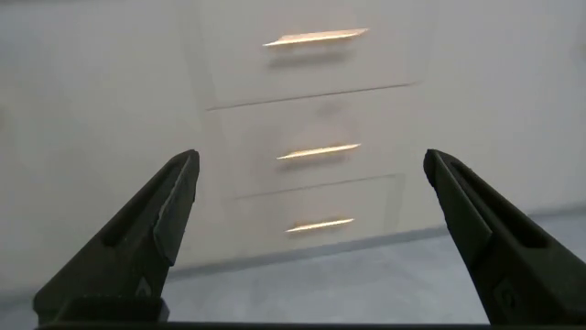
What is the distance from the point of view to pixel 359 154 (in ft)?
2.199

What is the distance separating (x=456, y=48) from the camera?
1.892 ft

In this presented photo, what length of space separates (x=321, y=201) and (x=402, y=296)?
34.9 cm

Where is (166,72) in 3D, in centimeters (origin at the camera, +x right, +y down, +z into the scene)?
(-21.3, -15.6, 50.7)

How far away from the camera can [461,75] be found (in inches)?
24.10

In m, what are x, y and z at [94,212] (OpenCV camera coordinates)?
(-0.424, 0.102, 0.643)

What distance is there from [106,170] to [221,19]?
1.212 ft

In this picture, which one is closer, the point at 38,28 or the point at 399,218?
the point at 38,28

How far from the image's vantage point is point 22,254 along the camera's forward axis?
67.4cm

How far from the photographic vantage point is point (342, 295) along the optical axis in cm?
80.4

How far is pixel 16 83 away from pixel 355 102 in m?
0.582

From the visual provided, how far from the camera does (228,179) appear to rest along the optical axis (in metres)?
0.650

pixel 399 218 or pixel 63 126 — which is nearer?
pixel 63 126

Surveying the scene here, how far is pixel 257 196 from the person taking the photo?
68.9cm

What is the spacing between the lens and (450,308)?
0.764m

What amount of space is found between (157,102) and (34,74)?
185 millimetres

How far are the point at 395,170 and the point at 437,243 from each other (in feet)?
1.220

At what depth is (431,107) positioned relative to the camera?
0.639 metres

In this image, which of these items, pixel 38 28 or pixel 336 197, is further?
pixel 336 197

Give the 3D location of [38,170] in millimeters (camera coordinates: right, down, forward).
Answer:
(-482, 10, 567)

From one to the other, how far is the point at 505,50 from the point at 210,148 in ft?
2.062
